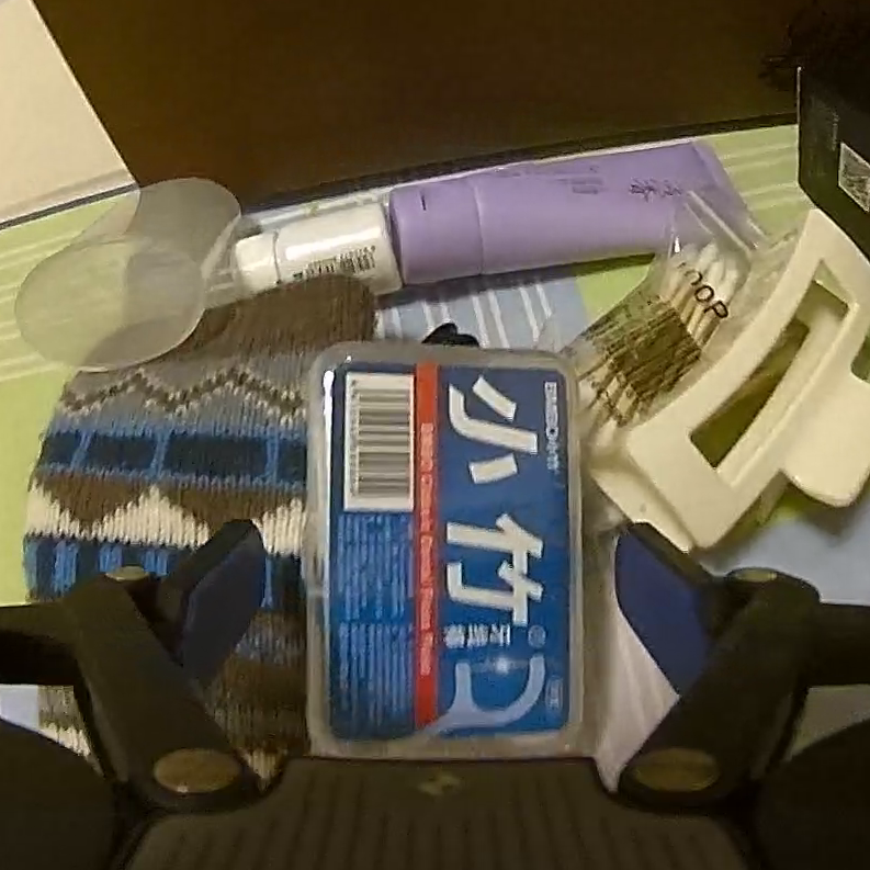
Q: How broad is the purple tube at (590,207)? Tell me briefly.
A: About 3.0 cm, judging by the image.
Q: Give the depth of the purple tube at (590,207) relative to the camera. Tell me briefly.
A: About 23.0 cm from the camera.
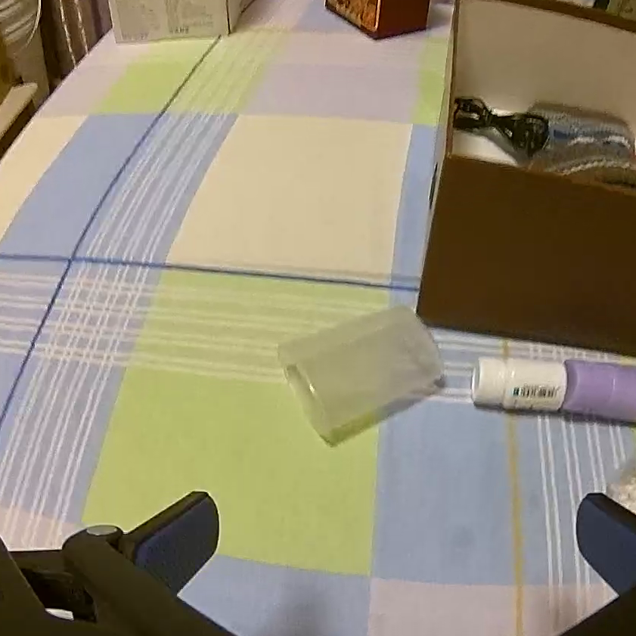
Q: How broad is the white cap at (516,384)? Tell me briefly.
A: About 2.6 cm, judging by the image.
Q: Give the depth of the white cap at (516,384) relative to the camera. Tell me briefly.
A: About 28.6 cm from the camera.
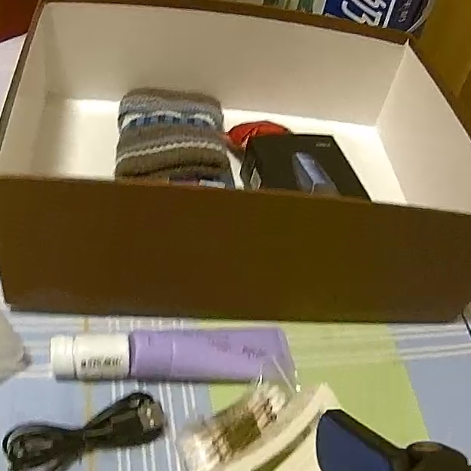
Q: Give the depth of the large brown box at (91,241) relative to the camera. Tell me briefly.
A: About 31.8 cm from the camera.
